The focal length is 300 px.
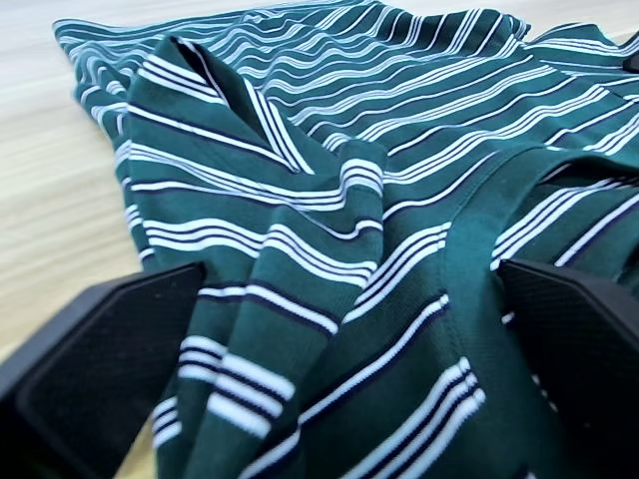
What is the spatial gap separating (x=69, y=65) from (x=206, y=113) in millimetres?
190

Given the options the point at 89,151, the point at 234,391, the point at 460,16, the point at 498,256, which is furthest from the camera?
the point at 460,16

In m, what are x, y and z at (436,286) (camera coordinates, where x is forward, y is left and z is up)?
(0.076, -0.027, -0.008)

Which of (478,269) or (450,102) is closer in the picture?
(478,269)

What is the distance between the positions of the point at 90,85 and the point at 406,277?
0.225 metres

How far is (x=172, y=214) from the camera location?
0.101m

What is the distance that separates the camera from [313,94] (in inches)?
7.25

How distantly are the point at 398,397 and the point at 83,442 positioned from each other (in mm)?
59

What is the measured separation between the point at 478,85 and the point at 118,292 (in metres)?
0.229

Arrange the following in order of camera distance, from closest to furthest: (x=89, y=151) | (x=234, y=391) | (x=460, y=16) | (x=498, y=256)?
1. (x=234, y=391)
2. (x=498, y=256)
3. (x=89, y=151)
4. (x=460, y=16)

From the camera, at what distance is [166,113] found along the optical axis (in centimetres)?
11.8

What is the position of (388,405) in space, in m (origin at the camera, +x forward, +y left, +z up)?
(0.068, -0.014, -0.033)

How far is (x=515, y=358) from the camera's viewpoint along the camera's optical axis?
0.232 ft

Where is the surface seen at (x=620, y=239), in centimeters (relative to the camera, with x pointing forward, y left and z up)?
(10.1, -9.9, 0.6)

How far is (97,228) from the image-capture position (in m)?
0.130

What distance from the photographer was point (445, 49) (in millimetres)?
237

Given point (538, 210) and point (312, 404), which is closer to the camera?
point (312, 404)

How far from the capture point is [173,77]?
0.394ft

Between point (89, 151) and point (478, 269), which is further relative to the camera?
point (89, 151)

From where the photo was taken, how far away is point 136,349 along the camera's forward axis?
6.3 cm

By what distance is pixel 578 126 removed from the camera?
166mm

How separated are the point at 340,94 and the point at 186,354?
17.9cm

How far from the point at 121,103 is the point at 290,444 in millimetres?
198
